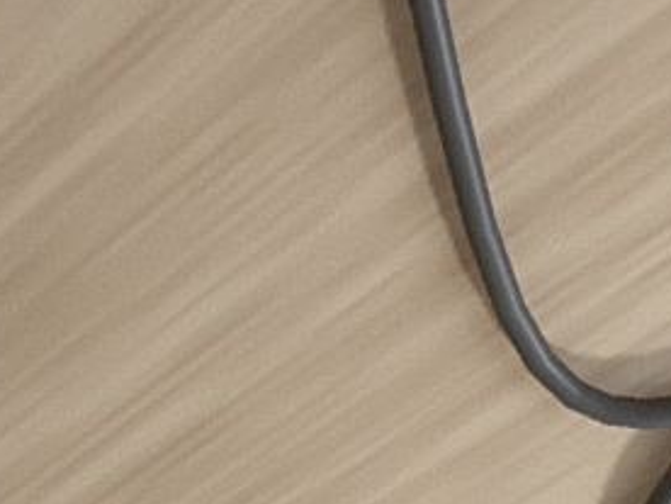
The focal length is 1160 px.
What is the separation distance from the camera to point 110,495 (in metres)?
0.262

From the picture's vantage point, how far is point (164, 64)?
0.708ft

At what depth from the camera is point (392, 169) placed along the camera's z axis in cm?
21.6

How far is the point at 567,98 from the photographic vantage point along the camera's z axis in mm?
204

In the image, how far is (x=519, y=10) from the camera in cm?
19.9
